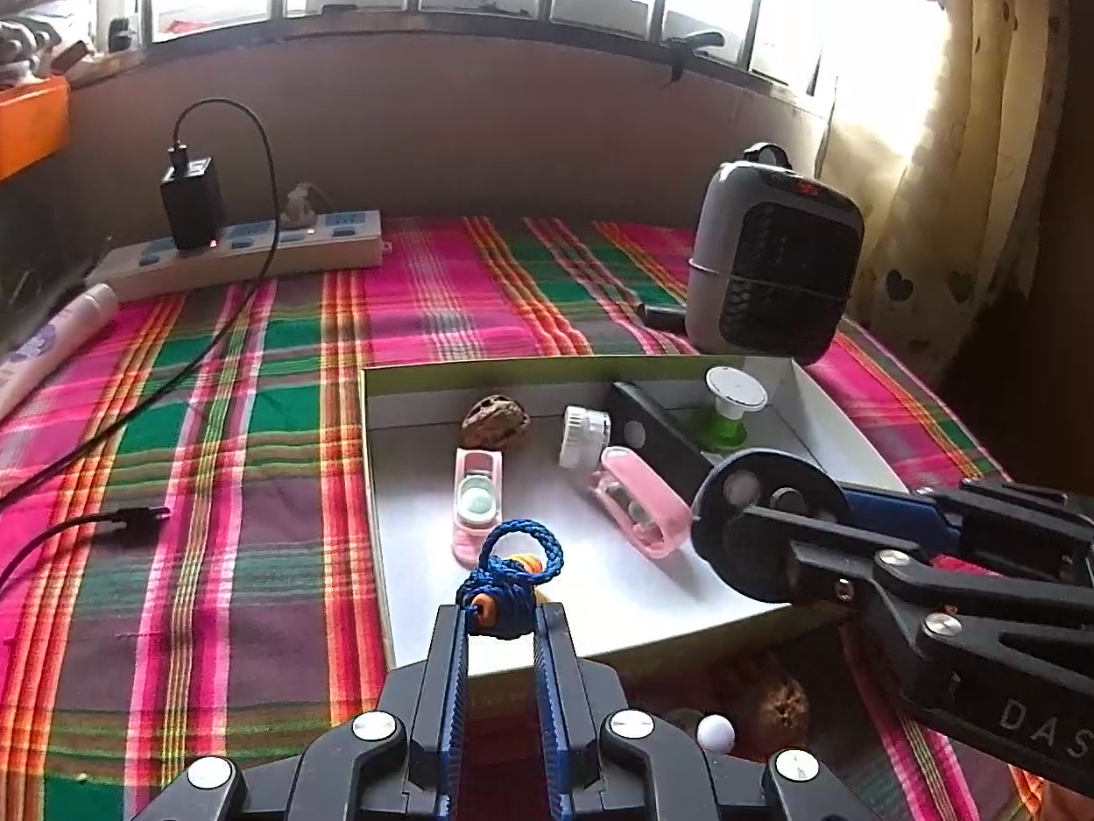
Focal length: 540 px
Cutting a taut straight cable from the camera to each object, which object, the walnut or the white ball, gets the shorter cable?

the white ball

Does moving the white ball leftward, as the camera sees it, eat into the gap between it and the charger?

yes

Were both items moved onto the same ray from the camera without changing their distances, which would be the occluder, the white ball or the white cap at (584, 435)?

the white ball

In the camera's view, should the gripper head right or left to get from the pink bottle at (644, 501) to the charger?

left

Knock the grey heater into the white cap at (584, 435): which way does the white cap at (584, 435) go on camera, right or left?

left

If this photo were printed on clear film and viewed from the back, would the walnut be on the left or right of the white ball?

right

